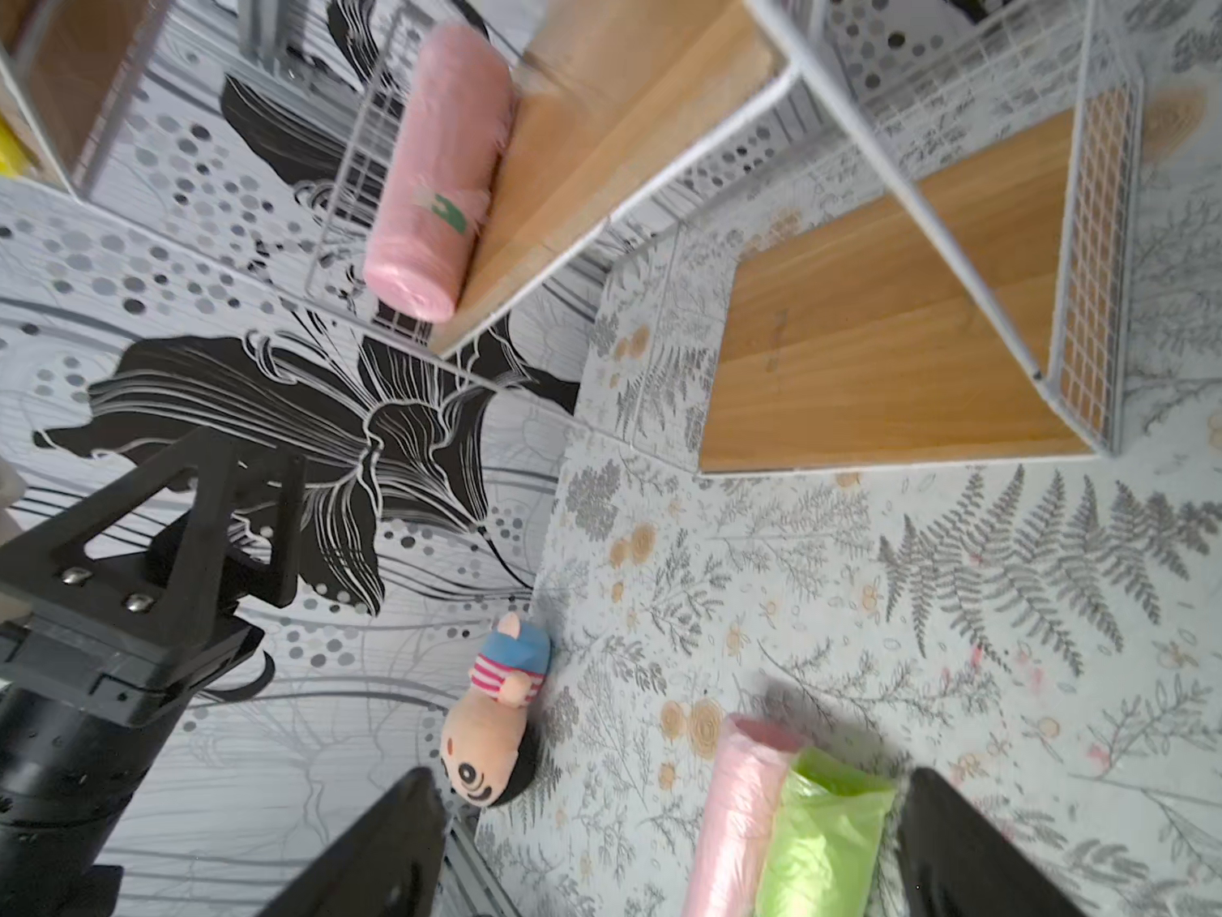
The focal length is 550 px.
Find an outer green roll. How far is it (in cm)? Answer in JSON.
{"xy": [836, 802], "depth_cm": 27.9}
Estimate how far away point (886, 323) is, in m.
0.361
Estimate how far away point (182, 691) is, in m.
0.221
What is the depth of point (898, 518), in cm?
33.6
